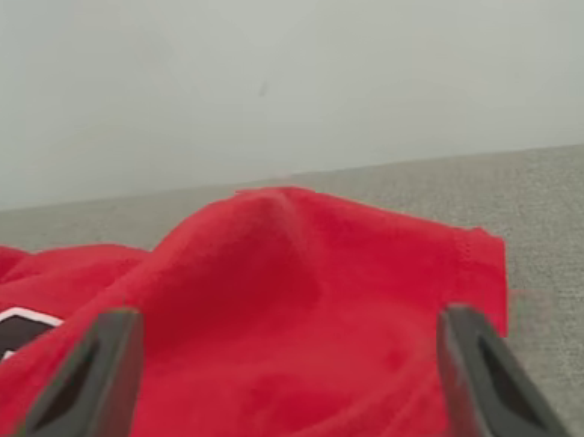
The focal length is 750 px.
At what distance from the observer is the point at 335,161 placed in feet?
1.840

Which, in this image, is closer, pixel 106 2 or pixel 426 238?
pixel 426 238

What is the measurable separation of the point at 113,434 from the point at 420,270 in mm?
173

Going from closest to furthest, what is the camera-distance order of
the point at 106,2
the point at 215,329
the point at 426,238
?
the point at 215,329
the point at 426,238
the point at 106,2

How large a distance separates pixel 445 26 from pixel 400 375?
36.7 cm

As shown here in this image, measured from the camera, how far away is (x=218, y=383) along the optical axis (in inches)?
7.75

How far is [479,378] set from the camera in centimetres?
9.3

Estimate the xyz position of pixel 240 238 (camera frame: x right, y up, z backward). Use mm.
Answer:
(-15, -6, -229)

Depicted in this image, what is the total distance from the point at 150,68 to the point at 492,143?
252 mm

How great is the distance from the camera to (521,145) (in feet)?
1.764

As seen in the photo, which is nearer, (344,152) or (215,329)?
(215,329)

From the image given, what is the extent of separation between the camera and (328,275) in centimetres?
25.3

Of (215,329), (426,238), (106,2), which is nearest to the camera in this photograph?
(215,329)

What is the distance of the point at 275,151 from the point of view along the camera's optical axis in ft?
1.845

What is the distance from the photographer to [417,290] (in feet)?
0.830

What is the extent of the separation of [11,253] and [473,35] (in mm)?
356

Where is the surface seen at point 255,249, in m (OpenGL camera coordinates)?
(-0.011, -0.010, -0.232)

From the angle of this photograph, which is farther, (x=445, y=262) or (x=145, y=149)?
(x=145, y=149)

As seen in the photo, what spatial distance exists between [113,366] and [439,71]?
1.508 feet

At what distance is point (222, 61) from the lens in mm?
537

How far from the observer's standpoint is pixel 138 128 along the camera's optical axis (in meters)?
0.567

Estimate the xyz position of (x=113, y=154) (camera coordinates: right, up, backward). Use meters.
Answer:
(-0.135, 0.048, -0.578)

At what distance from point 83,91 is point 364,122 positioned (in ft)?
0.676
